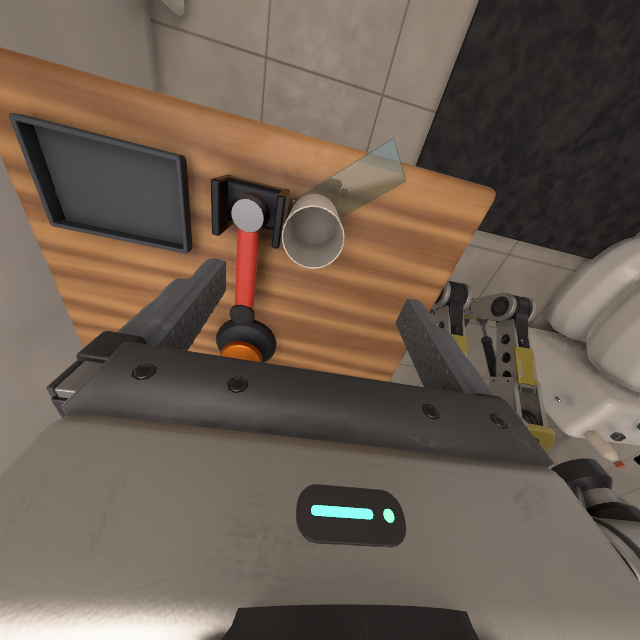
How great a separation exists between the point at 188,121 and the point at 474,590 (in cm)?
39.4

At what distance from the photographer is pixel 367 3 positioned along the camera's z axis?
727mm

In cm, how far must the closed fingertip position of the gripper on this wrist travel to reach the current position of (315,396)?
9.8

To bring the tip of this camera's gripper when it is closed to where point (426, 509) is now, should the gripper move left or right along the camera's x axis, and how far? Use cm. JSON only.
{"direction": "right", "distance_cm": 2.1}

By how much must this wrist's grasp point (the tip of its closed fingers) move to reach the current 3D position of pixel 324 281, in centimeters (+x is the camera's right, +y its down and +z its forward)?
(0.8, -4.5, 23.7)

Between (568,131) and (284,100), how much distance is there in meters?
1.034

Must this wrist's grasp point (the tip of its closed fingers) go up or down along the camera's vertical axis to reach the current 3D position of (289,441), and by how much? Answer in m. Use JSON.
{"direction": "down", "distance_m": 0.041}

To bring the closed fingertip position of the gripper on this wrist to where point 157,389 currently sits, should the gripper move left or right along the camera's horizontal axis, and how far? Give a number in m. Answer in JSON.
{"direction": "left", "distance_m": 0.034}

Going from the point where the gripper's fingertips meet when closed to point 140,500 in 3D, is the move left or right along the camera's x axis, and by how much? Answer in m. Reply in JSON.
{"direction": "left", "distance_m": 0.026}

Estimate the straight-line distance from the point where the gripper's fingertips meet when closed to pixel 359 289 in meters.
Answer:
0.257

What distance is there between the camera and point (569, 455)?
206.0cm

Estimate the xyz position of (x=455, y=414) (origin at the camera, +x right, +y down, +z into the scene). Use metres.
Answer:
(0.037, 0.026, 0.066)

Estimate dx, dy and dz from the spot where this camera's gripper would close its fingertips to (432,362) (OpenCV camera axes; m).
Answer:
(0.055, 0.036, -0.036)

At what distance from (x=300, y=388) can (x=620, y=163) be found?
1599 millimetres

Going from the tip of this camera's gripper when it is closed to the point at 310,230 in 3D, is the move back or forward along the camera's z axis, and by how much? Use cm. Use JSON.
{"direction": "forward", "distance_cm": 18.7}

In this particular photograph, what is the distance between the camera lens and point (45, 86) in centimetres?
25.7

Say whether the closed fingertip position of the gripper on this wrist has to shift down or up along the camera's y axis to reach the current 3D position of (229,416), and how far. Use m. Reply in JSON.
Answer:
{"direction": "down", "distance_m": 0.036}

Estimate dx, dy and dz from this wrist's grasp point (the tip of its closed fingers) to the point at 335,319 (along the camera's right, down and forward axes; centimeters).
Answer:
(2.9, 1.5, 28.0)

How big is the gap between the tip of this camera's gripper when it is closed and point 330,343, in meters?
0.318

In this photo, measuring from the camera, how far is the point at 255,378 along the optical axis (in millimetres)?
61
